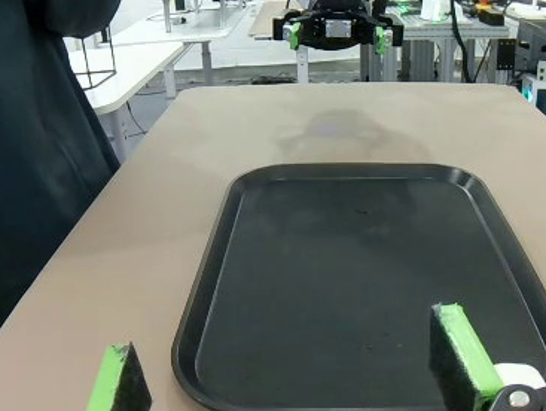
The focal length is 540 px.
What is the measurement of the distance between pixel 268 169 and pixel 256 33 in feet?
5.589

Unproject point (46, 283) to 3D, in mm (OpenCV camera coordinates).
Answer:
(-197, 70, 441)

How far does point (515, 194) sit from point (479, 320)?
0.216m

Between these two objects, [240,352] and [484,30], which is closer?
[240,352]

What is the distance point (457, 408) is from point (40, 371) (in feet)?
1.042

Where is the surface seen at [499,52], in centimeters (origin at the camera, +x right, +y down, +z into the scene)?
(107.4, -70.9, 233.0)

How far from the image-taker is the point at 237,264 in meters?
0.454

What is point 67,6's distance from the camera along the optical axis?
1.583 feet

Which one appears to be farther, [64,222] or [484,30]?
[484,30]

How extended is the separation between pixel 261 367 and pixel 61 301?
0.181 m

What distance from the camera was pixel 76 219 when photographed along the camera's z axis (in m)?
0.561

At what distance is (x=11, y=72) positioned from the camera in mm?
454

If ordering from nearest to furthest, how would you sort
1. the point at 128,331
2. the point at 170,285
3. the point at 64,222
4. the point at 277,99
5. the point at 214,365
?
the point at 214,365
the point at 128,331
the point at 170,285
the point at 64,222
the point at 277,99

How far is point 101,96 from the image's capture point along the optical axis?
37.53 inches

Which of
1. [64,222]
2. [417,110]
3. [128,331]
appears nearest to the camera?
[128,331]

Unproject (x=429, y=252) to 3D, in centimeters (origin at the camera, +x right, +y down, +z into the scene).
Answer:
(13.4, 4.1, 44.9)

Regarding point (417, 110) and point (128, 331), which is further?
point (417, 110)

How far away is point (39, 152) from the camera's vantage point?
19.58 inches

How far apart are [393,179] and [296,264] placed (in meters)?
0.187

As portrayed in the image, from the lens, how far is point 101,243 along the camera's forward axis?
497 mm

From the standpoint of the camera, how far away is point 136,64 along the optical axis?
114.1 centimetres

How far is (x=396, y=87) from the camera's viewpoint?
874 millimetres

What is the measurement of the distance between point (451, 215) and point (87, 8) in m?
0.417
